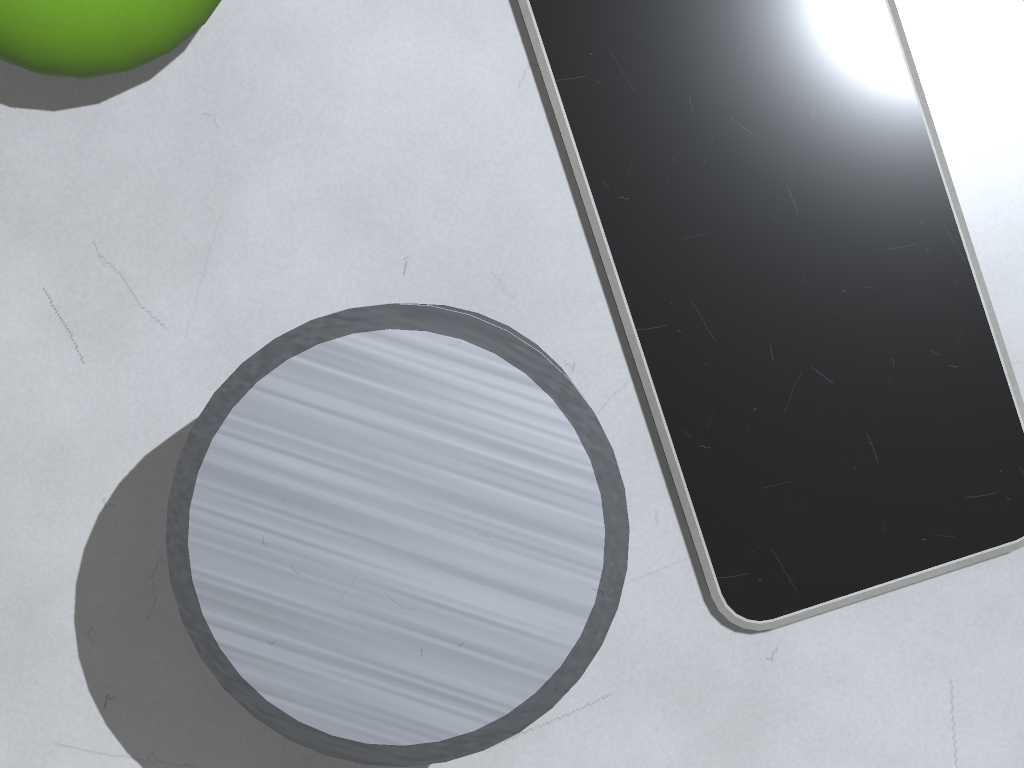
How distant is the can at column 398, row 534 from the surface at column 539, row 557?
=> That's roughly 2.3cm.
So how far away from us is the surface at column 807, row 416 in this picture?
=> Somewhere near 57.4cm.
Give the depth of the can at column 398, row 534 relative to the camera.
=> About 47.3cm.
